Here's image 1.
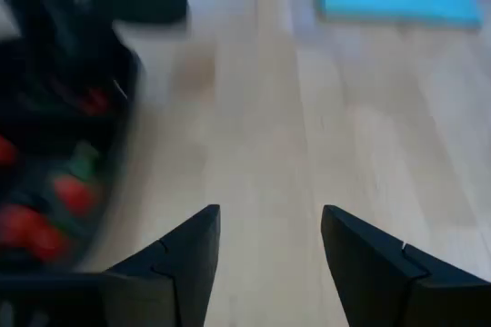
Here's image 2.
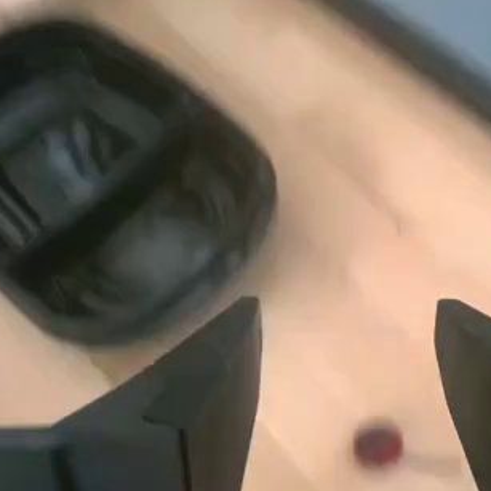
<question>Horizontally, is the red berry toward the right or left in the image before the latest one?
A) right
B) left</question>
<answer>B) left</answer>
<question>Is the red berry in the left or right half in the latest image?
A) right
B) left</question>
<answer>A) right</answer>
